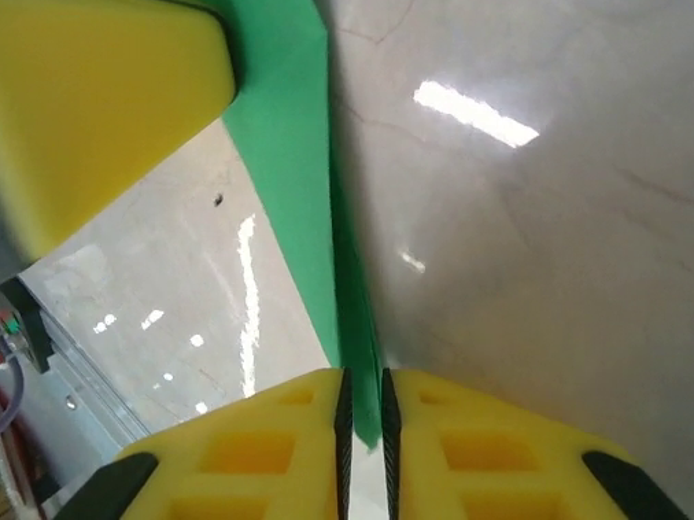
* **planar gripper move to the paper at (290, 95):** Left 0.5 in, up 1.9 in.
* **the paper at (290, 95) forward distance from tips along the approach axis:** 0.6 in.
